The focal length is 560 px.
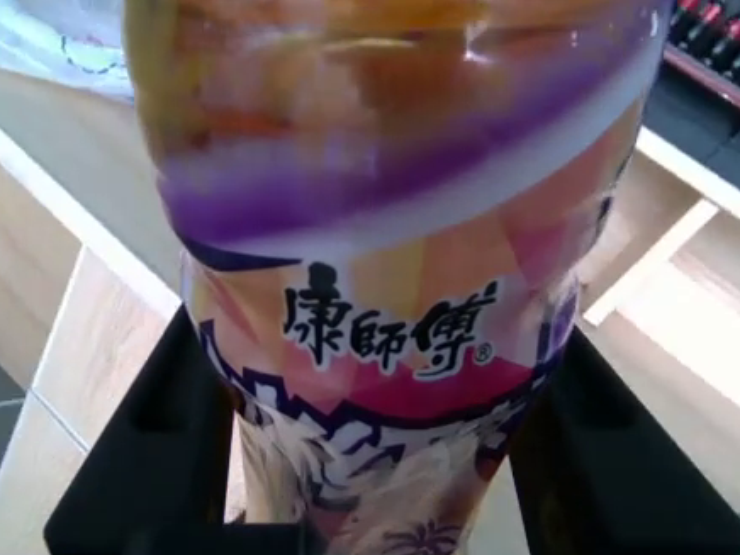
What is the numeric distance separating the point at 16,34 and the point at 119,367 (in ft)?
0.80

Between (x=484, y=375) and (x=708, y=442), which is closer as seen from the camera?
(x=484, y=375)

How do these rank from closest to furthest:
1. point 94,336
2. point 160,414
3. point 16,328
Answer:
point 160,414 → point 94,336 → point 16,328

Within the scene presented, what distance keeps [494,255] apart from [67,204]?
29.9 cm

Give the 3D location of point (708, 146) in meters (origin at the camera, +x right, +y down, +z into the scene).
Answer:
(0.311, -0.121, 0.544)

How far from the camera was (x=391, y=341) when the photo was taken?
2.71 inches

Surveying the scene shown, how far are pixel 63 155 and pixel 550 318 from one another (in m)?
0.34

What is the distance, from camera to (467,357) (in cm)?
7.3

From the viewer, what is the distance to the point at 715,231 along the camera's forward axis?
595 mm

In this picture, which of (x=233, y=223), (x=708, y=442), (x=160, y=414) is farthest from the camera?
(x=708, y=442)

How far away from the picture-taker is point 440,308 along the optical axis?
0.221 feet

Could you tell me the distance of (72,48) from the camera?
37.4cm

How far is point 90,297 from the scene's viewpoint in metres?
0.29

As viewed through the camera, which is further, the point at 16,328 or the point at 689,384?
the point at 16,328

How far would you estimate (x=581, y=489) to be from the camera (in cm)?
7.6

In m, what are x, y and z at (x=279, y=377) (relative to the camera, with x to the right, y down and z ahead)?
(-0.012, 0.013, 0.074)

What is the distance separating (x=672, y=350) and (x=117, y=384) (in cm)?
58.4

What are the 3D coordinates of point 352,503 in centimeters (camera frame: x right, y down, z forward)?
(-0.3, 3.5, 8.6)

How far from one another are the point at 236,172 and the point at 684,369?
0.68 m

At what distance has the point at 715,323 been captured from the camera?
24.42 inches

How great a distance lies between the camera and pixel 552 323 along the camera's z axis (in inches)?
3.03

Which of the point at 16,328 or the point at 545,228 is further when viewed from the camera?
the point at 16,328

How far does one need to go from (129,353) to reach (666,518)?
0.897 feet
